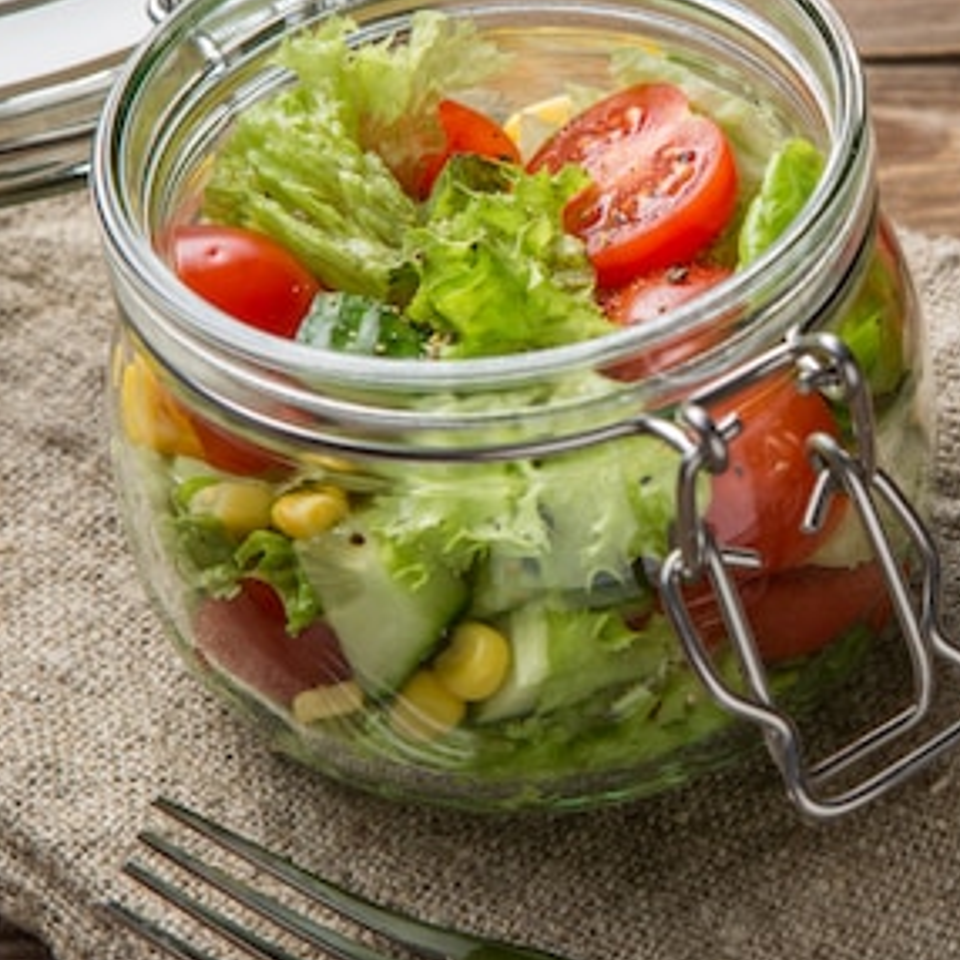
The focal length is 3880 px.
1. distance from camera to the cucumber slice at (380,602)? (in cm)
48.5
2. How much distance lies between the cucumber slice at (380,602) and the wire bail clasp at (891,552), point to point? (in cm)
6.4
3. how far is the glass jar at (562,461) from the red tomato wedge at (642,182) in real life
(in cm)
5.7
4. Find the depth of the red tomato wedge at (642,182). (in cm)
52.1
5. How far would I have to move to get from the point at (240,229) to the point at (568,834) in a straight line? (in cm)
9.3
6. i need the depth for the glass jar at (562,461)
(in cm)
47.9
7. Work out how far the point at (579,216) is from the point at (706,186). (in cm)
1.8
